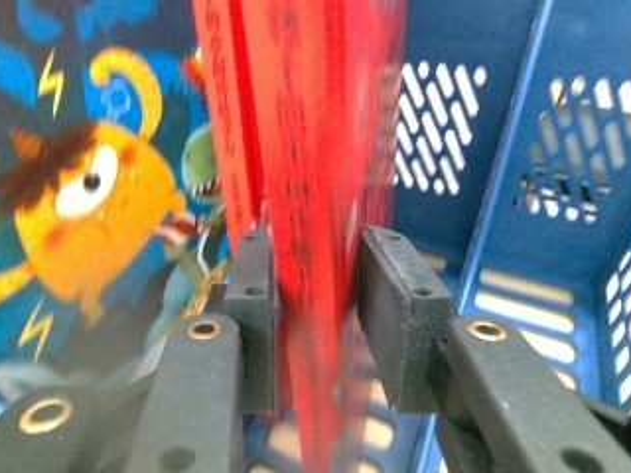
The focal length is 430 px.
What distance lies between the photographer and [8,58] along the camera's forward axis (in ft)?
0.449

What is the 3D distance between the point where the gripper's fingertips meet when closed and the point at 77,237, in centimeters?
12.1

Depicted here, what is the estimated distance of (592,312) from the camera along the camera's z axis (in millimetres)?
288

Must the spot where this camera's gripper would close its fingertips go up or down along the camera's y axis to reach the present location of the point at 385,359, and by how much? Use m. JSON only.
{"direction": "down", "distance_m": 0.018}

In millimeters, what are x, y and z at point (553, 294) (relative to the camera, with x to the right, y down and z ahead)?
(160, 40, 303)

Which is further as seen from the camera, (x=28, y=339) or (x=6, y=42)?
(x=28, y=339)

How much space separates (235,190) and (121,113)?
94mm

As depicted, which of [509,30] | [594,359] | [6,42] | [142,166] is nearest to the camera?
[6,42]

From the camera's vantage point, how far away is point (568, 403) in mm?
55

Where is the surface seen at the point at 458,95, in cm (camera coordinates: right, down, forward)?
(8.7, -8.7, 27.0)

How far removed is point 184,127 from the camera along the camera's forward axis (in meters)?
0.217

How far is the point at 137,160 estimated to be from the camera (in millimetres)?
195

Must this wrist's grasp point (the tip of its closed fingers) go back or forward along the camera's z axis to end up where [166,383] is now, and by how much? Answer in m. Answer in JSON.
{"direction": "back", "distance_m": 0.057}

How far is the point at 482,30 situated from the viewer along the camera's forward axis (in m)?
0.244

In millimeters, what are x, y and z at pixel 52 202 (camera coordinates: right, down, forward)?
(-105, -14, 163)

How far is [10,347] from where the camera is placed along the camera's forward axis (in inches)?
6.34

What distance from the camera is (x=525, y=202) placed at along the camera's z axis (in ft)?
0.958

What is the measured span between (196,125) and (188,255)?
0.074m

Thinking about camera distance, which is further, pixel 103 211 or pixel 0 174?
pixel 103 211

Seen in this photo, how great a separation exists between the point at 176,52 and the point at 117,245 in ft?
0.317

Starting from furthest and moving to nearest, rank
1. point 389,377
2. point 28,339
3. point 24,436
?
1. point 28,339
2. point 389,377
3. point 24,436

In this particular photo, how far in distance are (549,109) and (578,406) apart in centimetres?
24.4

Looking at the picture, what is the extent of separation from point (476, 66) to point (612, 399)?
192mm

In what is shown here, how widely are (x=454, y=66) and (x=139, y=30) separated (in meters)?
0.179

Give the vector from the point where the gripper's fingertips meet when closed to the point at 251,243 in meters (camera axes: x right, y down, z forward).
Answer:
(-0.014, -0.005, -0.018)

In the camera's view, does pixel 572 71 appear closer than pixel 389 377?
No

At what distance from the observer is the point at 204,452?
0.149ft
